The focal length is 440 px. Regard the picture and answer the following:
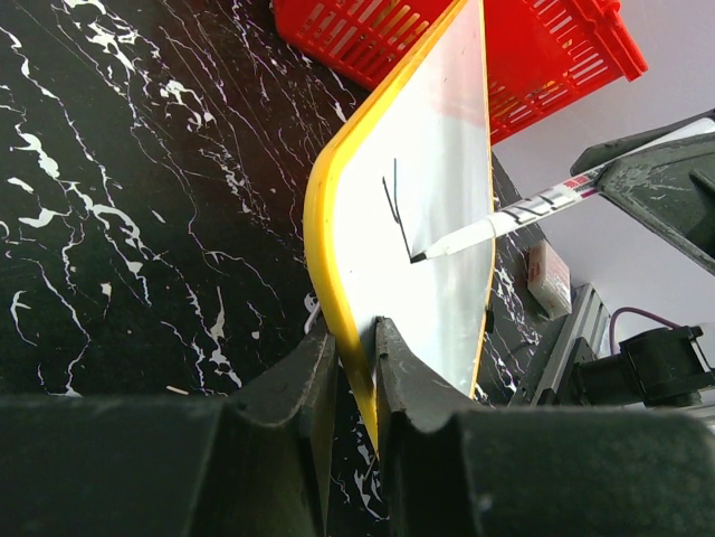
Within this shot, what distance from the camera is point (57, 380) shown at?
19.8 cm

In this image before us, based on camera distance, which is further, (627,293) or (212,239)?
(627,293)

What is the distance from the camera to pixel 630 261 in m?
0.761

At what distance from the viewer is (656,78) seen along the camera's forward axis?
0.655 meters

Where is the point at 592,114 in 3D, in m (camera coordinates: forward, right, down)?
(0.715, 0.387, -0.261)

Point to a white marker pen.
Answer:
(525, 210)

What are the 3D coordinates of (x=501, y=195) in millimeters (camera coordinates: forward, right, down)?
(701, 229, -125)

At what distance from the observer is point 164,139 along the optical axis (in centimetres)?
29.6

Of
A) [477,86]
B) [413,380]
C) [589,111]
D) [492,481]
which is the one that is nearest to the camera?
[492,481]

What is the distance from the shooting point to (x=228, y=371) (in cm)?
25.6

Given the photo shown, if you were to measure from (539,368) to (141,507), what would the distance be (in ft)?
1.856

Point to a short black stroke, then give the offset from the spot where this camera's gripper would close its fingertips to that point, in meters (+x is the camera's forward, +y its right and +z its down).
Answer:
(394,204), offset (0.012, 0.015, -0.044)

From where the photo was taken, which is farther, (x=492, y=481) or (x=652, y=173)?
(x=652, y=173)

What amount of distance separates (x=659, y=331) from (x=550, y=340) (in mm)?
137

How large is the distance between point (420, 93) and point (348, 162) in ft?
0.292

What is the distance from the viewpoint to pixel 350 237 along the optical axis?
0.404 feet

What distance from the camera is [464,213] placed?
0.293 metres

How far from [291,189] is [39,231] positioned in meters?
0.184

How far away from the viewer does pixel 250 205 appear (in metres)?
0.324
